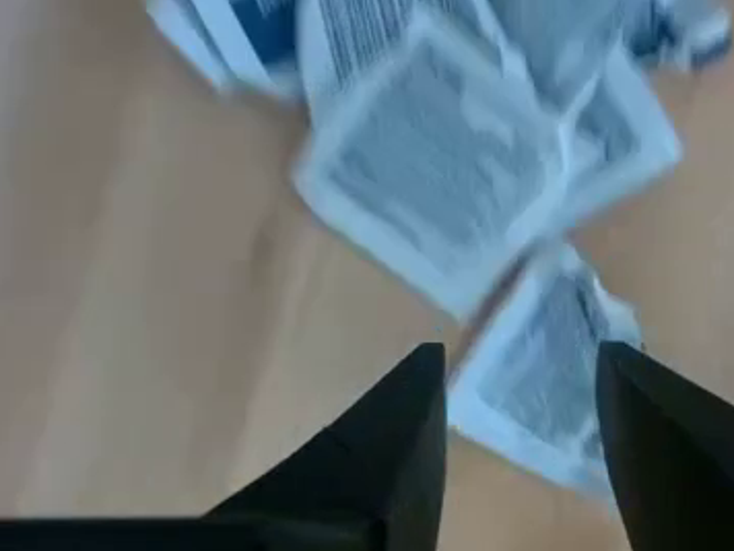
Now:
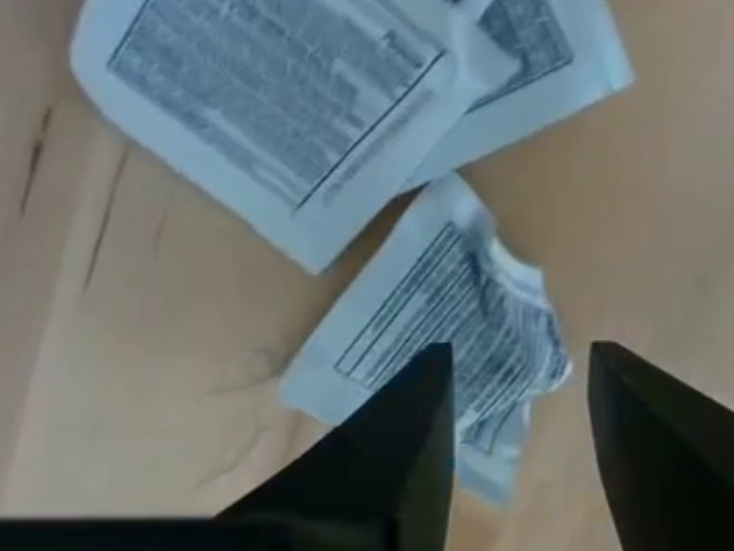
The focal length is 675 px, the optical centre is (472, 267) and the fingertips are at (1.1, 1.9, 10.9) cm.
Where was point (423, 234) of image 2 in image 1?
[541, 286]
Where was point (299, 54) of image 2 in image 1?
[455, 158]
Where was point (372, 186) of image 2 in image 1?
[503, 249]
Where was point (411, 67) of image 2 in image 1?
[531, 161]
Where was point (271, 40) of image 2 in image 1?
[436, 150]
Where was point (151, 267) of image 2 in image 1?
[340, 323]
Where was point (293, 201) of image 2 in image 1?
[447, 263]
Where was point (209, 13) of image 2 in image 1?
[395, 136]
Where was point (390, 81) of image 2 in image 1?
[517, 172]
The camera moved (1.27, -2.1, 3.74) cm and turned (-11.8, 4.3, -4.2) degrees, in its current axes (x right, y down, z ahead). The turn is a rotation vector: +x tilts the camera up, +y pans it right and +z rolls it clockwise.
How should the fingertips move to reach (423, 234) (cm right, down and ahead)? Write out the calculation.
In image 1: (541, 286)
Lens distortion: small
With the camera's turn undone = (541, 286) rotated by (11.8, -4.3, 4.2) degrees = (494, 149)
Parallax in y = 149 − 234 = -85 px
Pixels from centre = 149 − 267 = -118 px
Depth = (focal length × move down − pixels from centre × move ahead) ÷ parallax = (675 × (-2.1) − (-118) × 3.74) ÷ (-85) = (-1417.5 − (-441.32)) ÷ (-85) = -976.18 ÷ (-85) = 11.5 cm
Right of the camera = (x − centre x) × depth ÷ focal length = (423 − 472) × 11.5 ÷ 675 = -0.8 cm
Down from the camera = (y − centre y) × depth ÷ focal length = (234 − 267) × 11.5 ÷ 675 = -0.6 cm
From the fingertips = (right, down, depth) − fingertips = (-0.8, -0.6, 11.5) − (1.1, 1.9, 10.9) = (-1.9, -2.5, 0.6) cm
Between the fingers? no
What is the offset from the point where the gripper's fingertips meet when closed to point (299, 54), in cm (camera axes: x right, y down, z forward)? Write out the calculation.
In image 1: (455, 158)
Lens distortion: small
With the camera's turn undone = (455, 158) rotated by (11.8, -4.3, 4.2) degrees = (415, 5)
Parallax in x = 415 − 299 = 116 px
Pixels from centre = 415 − 472 = -57 px
Depth = (focal length × move right − pixels from centre × move ahead) ÷ parallax = (675 × 1.27 − (-57) × 3.74) ÷ 116 = (857.25 − (-213.18)) ÷ 116 = 1070.43 ÷ 116 = 9.2 cm
Right of the camera = (x − centre x) × depth ÷ focal length = (299 − 472) × 9.2 ÷ 675 = -2.4 cm
Down from the camera = (y − centre y) × depth ÷ focal length = (54 − 267) × 9.2 ÷ 675 = -2.9 cm
From the fingertips = (right, down, depth) − fingertips = (-2.4, -2.9, 9.2) − (1.1, 1.9, 10.9) = (-3.5, -4.8, -1.7) cm
Between the fingers? no
